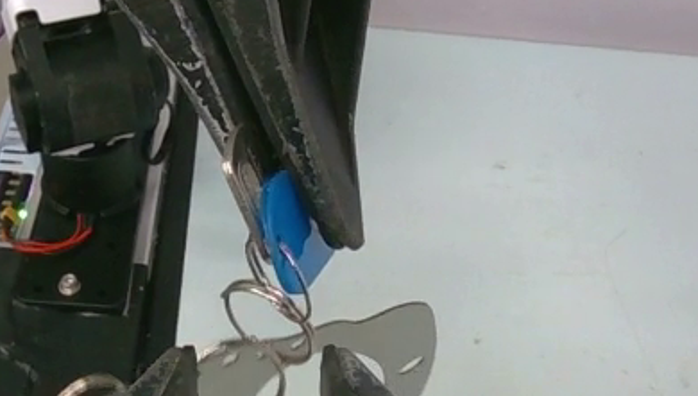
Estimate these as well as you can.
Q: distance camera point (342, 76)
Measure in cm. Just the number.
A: 17.1
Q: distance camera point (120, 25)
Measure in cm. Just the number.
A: 43.2
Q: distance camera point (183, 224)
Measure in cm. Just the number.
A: 53.7
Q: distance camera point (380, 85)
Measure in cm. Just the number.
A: 67.9
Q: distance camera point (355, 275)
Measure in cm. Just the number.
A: 53.0
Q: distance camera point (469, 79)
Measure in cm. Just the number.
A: 70.2
